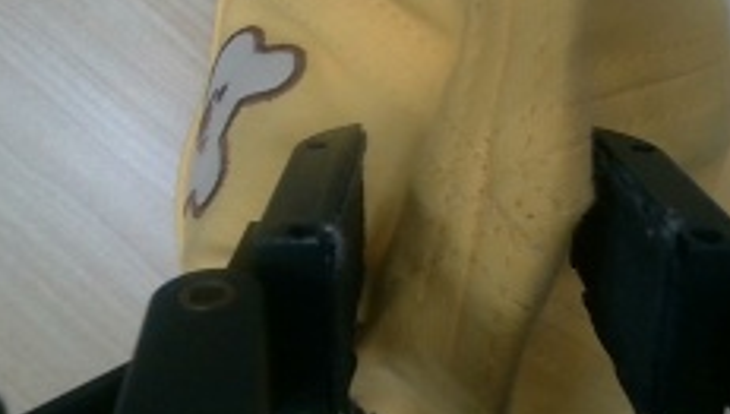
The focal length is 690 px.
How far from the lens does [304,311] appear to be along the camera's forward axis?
3.00 inches

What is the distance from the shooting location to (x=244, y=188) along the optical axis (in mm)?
145

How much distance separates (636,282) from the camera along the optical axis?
0.08 meters

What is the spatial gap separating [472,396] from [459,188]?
0.03m

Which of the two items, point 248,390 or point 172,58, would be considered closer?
point 248,390

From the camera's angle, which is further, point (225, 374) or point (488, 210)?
point (488, 210)

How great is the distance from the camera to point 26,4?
23.4cm

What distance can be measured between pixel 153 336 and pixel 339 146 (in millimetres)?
37

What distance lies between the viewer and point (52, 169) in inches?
9.22

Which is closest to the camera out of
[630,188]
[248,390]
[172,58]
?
[248,390]

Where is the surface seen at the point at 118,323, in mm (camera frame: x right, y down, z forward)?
(-80, 38, 233)

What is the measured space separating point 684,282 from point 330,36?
8.1 cm

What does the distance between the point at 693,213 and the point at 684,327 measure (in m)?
0.01

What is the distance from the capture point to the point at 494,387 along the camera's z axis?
0.09 m

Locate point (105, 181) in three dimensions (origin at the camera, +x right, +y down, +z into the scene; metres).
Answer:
(-0.085, -0.009, 0.232)

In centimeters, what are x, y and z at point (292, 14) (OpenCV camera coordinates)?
(-1.5, -3.9, 13.8)

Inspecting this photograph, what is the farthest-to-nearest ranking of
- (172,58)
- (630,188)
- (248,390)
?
(172,58) > (630,188) > (248,390)

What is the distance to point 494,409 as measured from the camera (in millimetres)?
88

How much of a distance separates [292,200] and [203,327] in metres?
0.02

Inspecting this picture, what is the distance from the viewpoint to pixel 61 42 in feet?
0.76

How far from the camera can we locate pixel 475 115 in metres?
0.09

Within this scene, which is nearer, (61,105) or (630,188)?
(630,188)

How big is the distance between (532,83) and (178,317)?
49mm
